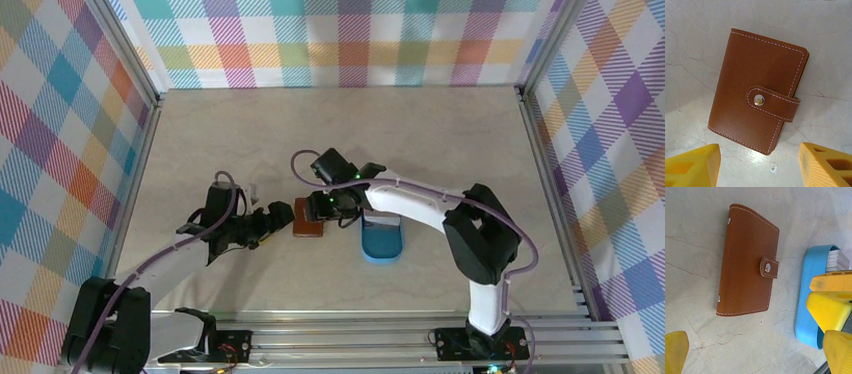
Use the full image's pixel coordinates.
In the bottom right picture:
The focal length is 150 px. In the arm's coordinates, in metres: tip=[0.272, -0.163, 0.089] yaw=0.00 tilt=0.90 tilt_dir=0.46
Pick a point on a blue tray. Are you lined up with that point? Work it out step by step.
Blue tray: at (802, 313)
Where the gripper would land if lowered straight down: (697, 314)
Error right in the image ≈ 0.182 m
Error up in the image ≈ -0.039 m
Image right, in the arm's axes = (cos(yaw), sin(yaw)) = (cos(0.00), sin(0.00)) = (1.000, 0.000)
Image up, in the arm's axes = (-sin(yaw), cos(yaw)) = (0.000, 1.000)
Move = error right × image right + error up × image up = 0.182 × (1.000, 0.000) + (-0.039) × (0.000, 1.000) = (0.182, -0.039) m
Goal = tip + move = (0.272, -0.163) + (0.182, -0.039) = (0.454, -0.202) m
Distance to move = √(0.182² + (-0.039)²) = 0.186 m
Lined up (within 0.02 m)? 0.186 ≥ 0.02, so no
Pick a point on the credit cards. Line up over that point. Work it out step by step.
Credit cards: at (838, 259)
Where the gripper would land if lowered straight down: (697, 314)
Error right in the image ≈ 0.205 m
Error up in the image ≈ 0.052 m
Image right, in the arm's axes = (cos(yaw), sin(yaw)) = (cos(0.00), sin(0.00)) = (1.000, 0.000)
Image up, in the arm's axes = (-sin(yaw), cos(yaw)) = (0.000, 1.000)
Move = error right × image right + error up × image up = 0.205 × (1.000, 0.000) + 0.052 × (0.000, 1.000) = (0.205, 0.052) m
Goal = tip + move = (0.272, -0.163) + (0.205, 0.052) = (0.477, -0.111) m
Distance to move = √(0.205² + 0.052²) = 0.211 m
Lined up already (within 0.02 m)? 0.211 ≥ 0.02, so no
